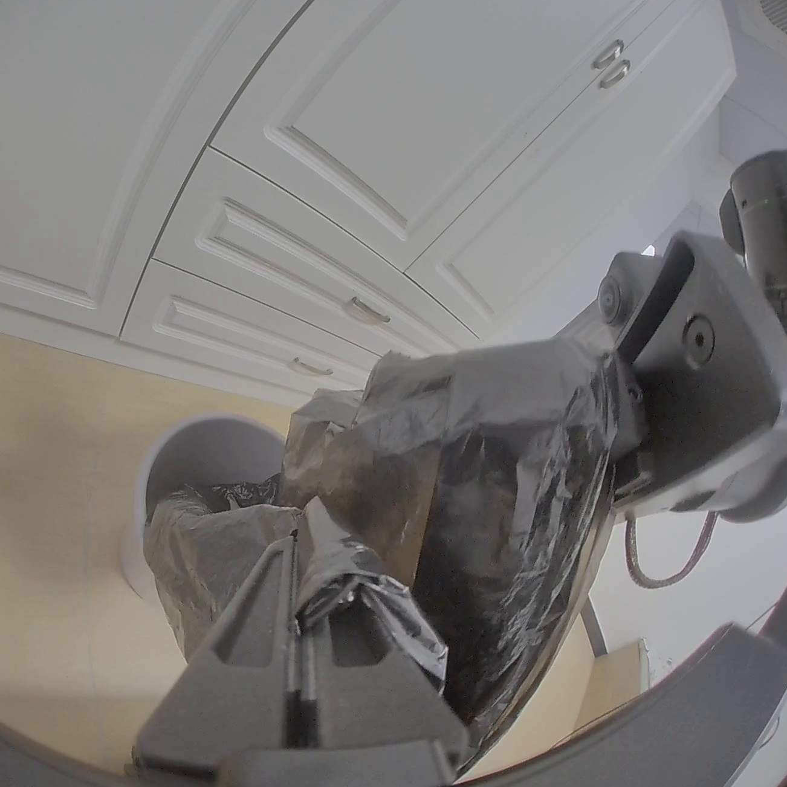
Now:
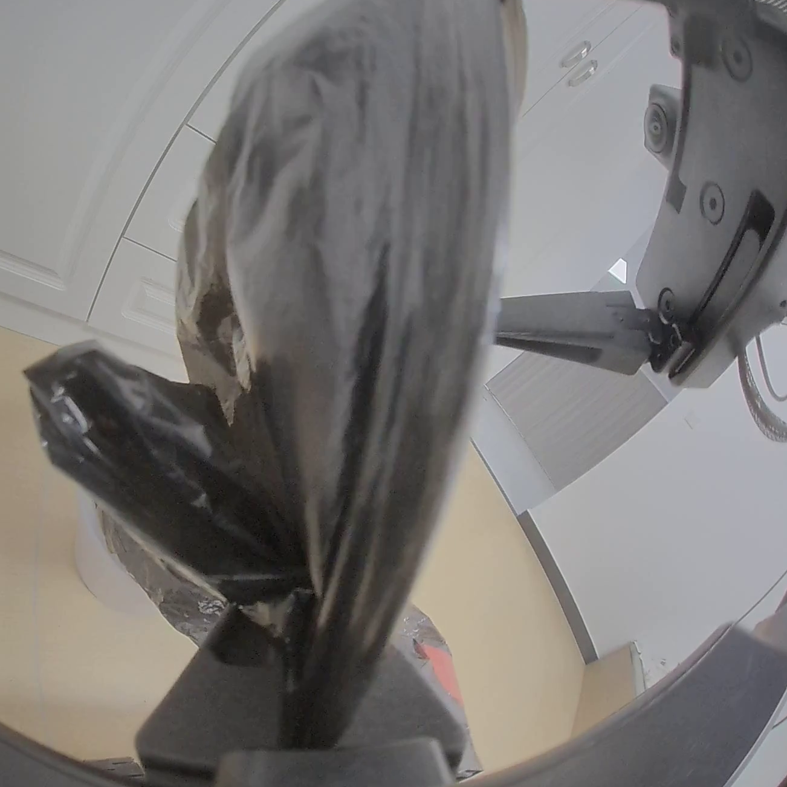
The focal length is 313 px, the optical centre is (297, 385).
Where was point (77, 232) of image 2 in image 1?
[105, 255]
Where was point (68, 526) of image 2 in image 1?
[113, 535]
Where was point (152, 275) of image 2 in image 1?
[181, 293]
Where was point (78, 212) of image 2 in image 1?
[106, 236]
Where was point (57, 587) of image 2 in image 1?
[106, 591]
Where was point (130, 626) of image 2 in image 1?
[172, 623]
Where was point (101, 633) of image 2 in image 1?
[147, 630]
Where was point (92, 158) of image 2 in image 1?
[115, 184]
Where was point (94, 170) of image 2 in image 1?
[118, 195]
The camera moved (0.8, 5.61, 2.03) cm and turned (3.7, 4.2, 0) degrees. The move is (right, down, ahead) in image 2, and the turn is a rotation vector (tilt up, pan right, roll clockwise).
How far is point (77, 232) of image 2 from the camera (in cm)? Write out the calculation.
In image 1: (105, 255)
Lens distortion: too large to triangulate
Estimated depth ≈ 37.7 cm
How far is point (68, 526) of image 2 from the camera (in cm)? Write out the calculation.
In image 1: (113, 535)
Lens distortion: too large to triangulate
Estimated depth ≈ 33.7 cm
